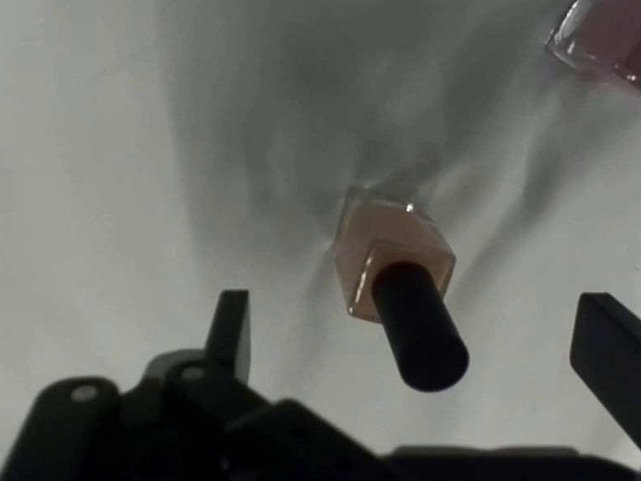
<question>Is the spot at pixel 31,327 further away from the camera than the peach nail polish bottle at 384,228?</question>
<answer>yes</answer>
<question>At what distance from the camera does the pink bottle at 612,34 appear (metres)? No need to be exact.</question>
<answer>around 0.17 metres</answer>
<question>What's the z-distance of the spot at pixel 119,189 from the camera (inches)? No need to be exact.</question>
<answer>around 8 inches</answer>
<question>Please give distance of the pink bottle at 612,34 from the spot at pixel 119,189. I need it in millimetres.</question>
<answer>around 157 millimetres</answer>
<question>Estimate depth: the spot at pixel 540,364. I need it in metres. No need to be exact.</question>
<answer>around 0.25 metres</answer>
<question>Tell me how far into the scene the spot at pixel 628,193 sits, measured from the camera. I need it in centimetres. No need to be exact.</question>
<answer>around 22 centimetres</answer>
